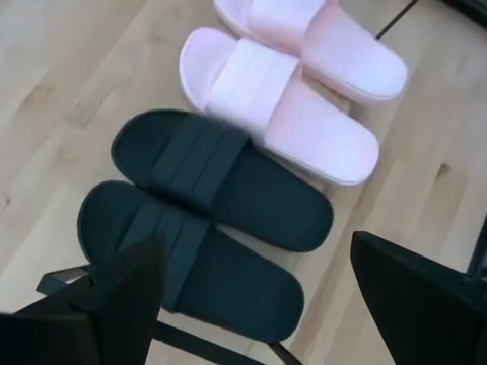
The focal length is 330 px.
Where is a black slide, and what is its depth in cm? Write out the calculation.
Location: (190, 158)
Edge pixels: (123, 128), (331, 224)
Size in the image = √((331 - 123)² + (224 - 128)²) = 229 px
True size ≈ 24.5 cm
Distance from the camera = focal length · true size / size in the image = 330 · 24.5 / 229 = 35.3 cm
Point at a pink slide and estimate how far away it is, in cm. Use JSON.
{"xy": [244, 86], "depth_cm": 33.9}
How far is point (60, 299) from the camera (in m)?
0.063
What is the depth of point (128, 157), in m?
0.341
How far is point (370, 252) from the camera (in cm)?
9.3
